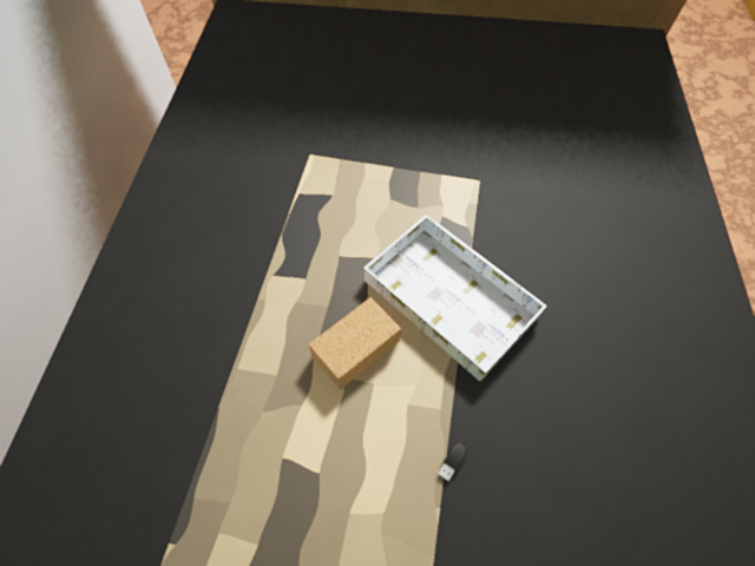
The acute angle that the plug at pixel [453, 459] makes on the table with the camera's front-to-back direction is 34°.
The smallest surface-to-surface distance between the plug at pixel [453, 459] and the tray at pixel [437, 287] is 74 mm.
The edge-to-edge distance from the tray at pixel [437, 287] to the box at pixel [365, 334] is 25 mm.
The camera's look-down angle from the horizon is 60°.
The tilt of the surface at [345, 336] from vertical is 90°.
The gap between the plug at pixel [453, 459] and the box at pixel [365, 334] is 123 mm.
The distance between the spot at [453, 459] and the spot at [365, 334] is 156 mm.
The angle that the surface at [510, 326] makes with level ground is 0°.
